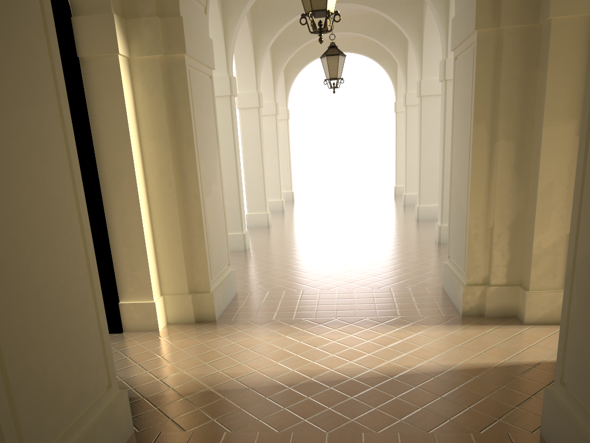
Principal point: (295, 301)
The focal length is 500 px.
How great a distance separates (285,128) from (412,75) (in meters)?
6.53

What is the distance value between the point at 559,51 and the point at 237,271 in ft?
21.8

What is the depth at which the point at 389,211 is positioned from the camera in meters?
17.8

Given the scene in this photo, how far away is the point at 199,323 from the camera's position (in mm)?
7327

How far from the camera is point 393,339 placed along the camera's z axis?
6.33m

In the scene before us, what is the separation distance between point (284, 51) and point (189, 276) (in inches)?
545

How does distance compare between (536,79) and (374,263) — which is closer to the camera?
(536,79)

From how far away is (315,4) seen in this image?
461 centimetres

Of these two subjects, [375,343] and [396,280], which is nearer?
[375,343]

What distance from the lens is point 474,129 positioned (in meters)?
6.34

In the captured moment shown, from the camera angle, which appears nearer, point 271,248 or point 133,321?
point 133,321

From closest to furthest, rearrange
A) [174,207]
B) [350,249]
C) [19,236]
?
[19,236], [174,207], [350,249]

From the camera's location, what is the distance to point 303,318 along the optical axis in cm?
728

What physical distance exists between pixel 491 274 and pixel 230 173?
23.5ft

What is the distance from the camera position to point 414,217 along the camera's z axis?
635 inches

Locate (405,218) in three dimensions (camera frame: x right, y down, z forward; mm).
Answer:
(3526, -2674, 16123)

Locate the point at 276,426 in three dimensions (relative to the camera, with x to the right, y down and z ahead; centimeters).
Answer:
(-16, 111, 450)

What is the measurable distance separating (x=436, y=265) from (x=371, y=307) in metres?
2.96

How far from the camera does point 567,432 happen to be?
363cm

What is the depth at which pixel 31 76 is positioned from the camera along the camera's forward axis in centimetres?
328

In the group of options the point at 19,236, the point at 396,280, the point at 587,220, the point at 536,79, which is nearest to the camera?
the point at 19,236

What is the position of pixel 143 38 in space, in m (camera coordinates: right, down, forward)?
(-1.89, -3.27, 6.28)

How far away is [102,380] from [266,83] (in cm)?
1662
